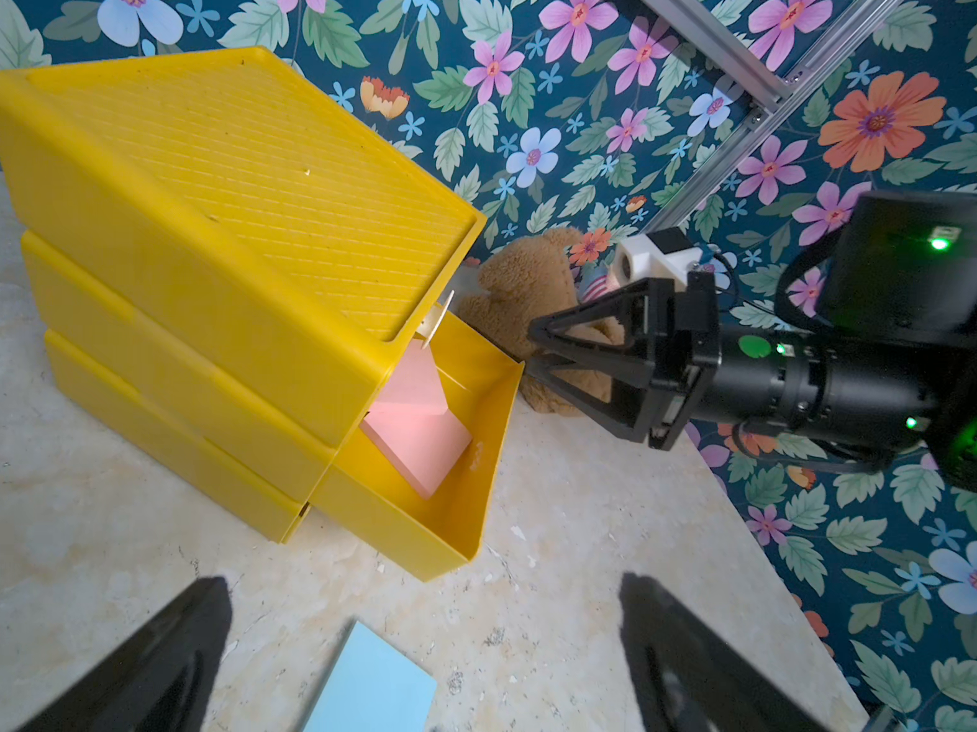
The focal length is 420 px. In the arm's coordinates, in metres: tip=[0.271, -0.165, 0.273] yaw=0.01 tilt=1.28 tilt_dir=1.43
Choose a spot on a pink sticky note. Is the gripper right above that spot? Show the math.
Pink sticky note: pixel (420, 441)
Spot straight below the gripper: (245, 724)
Error right in the image ≈ 0.073 m
Error up in the image ≈ 0.162 m
Image right, in the arm's axes = (cos(yaw), sin(yaw)) = (cos(0.01), sin(0.01)) = (1.000, 0.010)
Image up, in the arm's axes = (-sin(yaw), cos(yaw)) = (-0.010, 1.000)
Move = error right · image right + error up · image up = 0.073 · (1.000, 0.010) + 0.162 · (-0.010, 1.000) = (0.071, 0.163) m
New position = tip + move = (0.271, -0.165) + (0.071, 0.163) = (0.342, -0.002) m
Length of the move = √(0.071² + 0.163²) = 0.178 m
Lined up (within 0.02 m)? 0.178 ≥ 0.02, so no
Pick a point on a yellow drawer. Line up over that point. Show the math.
Yellow drawer: pixel (113, 402)
Spot straight below the gripper: (245, 724)
Error right in the image ≈ -0.141 m
Error up in the image ≈ 0.151 m
Image right, in the arm's axes = (cos(yaw), sin(yaw)) = (cos(0.01), sin(0.01)) = (1.000, 0.010)
Image up, in the arm's axes = (-sin(yaw), cos(yaw)) = (-0.010, 1.000)
Move = error right · image right + error up · image up = -0.141 · (1.000, 0.010) + 0.151 · (-0.010, 1.000) = (-0.143, 0.150) m
New position = tip + move = (0.271, -0.165) + (-0.143, 0.150) = (0.128, -0.015) m
Length of the move = √((-0.143)² + 0.150²) = 0.207 m
Lined up before moving (within 0.02 m)? 0.207 ≥ 0.02, so no
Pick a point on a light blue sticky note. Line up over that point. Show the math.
Light blue sticky note: pixel (378, 691)
Spot straight below the gripper: (245, 724)
Error right in the image ≈ 0.084 m
Error up in the image ≈ 0.020 m
Image right, in the arm's axes = (cos(yaw), sin(yaw)) = (cos(0.01), sin(0.01)) = (1.000, 0.010)
Image up, in the arm's axes = (-sin(yaw), cos(yaw)) = (-0.010, 1.000)
Move = error right · image right + error up · image up = 0.084 · (1.000, 0.010) + 0.020 · (-0.010, 1.000) = (0.084, 0.021) m
New position = tip + move = (0.271, -0.165) + (0.084, 0.021) = (0.355, -0.144) m
Length of the move = √(0.084² + 0.021²) = 0.087 m
Lined up before moving (within 0.02 m)? 0.087 ≥ 0.02, so no
